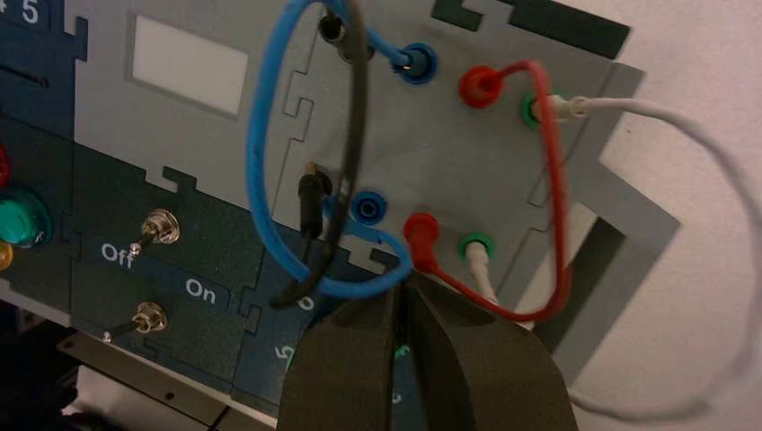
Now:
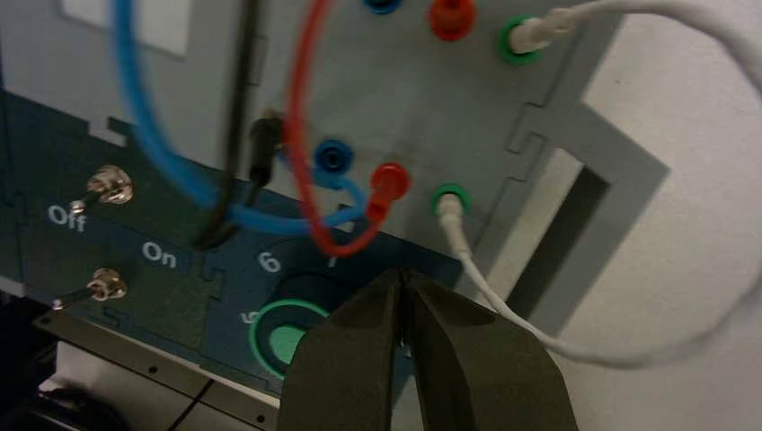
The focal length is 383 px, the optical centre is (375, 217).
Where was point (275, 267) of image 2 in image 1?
[309, 305]
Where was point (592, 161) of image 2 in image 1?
[607, 213]
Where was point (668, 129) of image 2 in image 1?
[679, 177]
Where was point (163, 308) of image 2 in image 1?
[199, 341]
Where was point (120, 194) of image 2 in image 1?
[169, 235]
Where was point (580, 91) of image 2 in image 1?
[597, 154]
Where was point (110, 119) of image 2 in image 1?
[165, 168]
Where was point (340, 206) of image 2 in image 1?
[373, 250]
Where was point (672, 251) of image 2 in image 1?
[688, 293]
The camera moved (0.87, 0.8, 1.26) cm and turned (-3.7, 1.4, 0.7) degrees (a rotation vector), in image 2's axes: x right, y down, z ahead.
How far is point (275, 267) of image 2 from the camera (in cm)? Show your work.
In image 1: (309, 305)
Lens distortion: small
With the camera's turn undone = (309, 305) rotated by (3.7, -1.4, -0.7) degrees = (301, 280)
Parallax in x = 301 − 275 = 26 px
Pixels from centre = 301 − 375 = -74 px
Depth = (focal length × move right − pixels from centre × move ahead) ÷ parallax = (383 × 0.87 − (-74) × 1.26) ÷ 26 = (333.21 − (-93.24)) ÷ 26 = 426.45 ÷ 26 = 16.4 cm
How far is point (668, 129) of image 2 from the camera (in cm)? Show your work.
In image 1: (679, 177)
Lens distortion: small
With the camera's turn undone = (679, 177) rotated by (3.7, -1.4, -0.7) degrees = (666, 149)
Parallax in y = 149 − 129 = 20 px
Pixels from centre = 149 − 217 = -68 px
Depth = (focal length × move down − pixels from centre × move ahead) ÷ parallax = (383 × 0.8 − (-68) × 1.26) ÷ 20 = (306.4 − (-85.68)) ÷ 20 = 392.08 ÷ 20 = 19.6 cm
